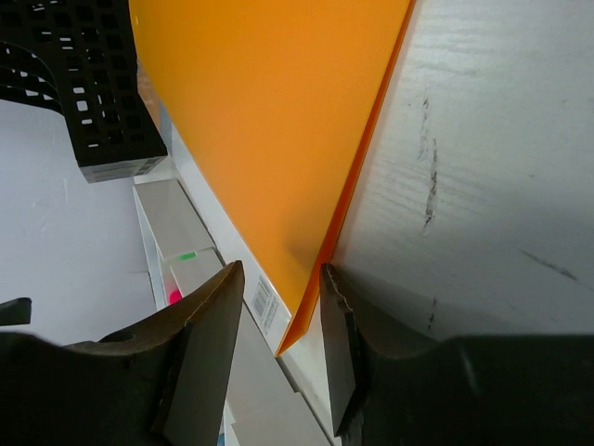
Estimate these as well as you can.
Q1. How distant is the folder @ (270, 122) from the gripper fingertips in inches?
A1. 2.4 in

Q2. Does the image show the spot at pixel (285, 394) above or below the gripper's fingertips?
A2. below

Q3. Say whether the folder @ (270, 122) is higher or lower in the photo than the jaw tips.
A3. higher

